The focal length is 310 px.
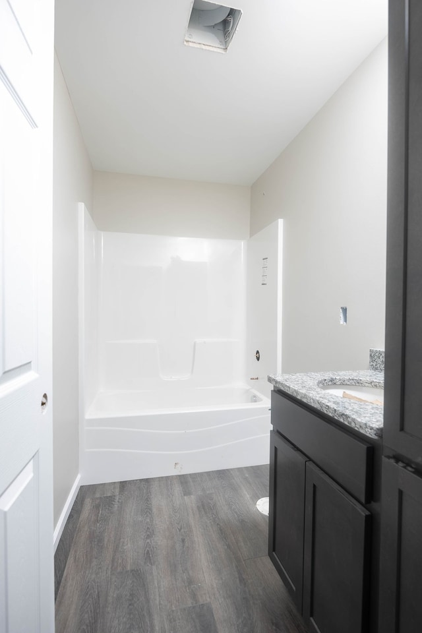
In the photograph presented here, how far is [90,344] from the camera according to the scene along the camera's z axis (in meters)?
2.64

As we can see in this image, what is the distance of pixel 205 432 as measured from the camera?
238cm

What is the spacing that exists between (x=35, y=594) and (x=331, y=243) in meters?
2.03

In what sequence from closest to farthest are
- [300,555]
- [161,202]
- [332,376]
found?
1. [300,555]
2. [332,376]
3. [161,202]

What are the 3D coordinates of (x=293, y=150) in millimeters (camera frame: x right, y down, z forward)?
(632, -1282, 2410)

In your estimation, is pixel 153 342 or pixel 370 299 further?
pixel 153 342

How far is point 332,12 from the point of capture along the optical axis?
140cm

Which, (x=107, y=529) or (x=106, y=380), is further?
(x=106, y=380)

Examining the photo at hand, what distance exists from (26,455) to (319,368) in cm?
173

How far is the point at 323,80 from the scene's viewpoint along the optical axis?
5.90 ft

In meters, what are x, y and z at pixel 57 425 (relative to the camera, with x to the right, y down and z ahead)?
(-0.81, 0.57, 1.64)

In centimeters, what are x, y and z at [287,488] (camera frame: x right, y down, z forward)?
(30, 67, 122)

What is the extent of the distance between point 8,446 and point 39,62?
103 cm

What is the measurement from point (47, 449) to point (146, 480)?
1.50m

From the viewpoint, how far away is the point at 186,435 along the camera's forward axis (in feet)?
7.70

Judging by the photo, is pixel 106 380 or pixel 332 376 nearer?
pixel 332 376

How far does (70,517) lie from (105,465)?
0.42m

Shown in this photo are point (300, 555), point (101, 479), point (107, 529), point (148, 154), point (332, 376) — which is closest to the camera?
point (300, 555)

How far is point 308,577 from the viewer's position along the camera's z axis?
3.48ft

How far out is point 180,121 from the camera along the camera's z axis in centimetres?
222

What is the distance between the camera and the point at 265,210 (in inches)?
117

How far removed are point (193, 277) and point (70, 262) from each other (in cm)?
151

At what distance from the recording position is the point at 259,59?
1.66 metres
